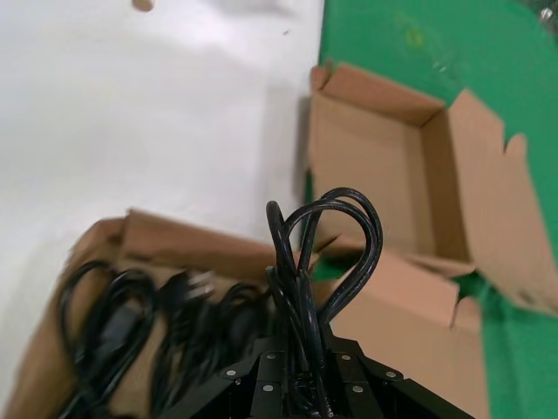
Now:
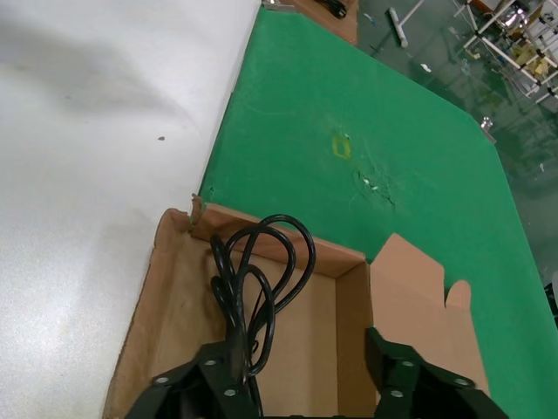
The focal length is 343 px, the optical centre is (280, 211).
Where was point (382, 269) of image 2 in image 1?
[458, 115]
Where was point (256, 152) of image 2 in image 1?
[352, 40]
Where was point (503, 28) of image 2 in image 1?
out of view
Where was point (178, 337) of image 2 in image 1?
[325, 150]
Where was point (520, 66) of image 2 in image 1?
out of view
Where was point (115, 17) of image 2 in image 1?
out of view
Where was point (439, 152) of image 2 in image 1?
[498, 41]
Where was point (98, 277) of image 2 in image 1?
[270, 116]
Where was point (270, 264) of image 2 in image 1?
[374, 114]
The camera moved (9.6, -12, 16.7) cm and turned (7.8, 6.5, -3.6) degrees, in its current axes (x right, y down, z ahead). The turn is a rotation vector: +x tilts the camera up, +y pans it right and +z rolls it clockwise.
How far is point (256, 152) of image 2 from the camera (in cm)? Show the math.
Same point in image 1: (352, 40)
Lens distortion: small
With the camera's turn undone = (352, 40) rotated by (-7.8, -6.5, 3.6) degrees = (318, 101)
Disparity in x = 318 − 256 = 62 px
Pixels from centre = 318 − 280 = 38 px
Depth = (focal length × move right − pixels from centre × move ahead) ÷ disparity = (343 × 9.6 − 38 × 16.7) ÷ 62 = (3292.8 − 634.6) ÷ 62 = 2658.2 ÷ 62 = 42.9 cm
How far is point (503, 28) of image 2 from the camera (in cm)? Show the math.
Same point in image 1: out of view, so can't triangulate
Depth ≈ 390.5 cm
